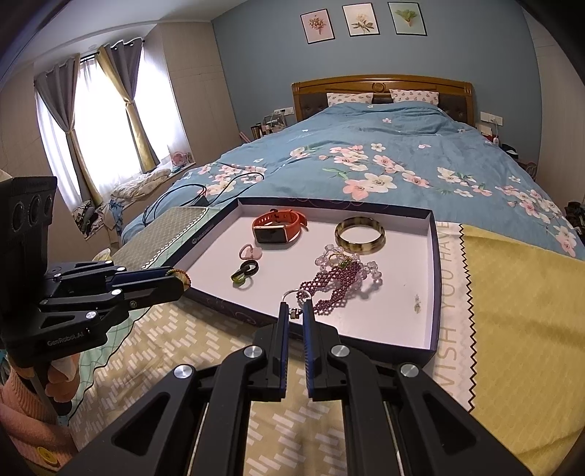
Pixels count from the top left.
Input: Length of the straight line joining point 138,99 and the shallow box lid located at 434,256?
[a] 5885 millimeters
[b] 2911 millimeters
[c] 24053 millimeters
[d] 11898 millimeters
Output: b
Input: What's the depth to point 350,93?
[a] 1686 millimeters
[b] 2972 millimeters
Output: a
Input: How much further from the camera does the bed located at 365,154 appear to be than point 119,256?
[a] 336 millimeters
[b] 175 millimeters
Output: a
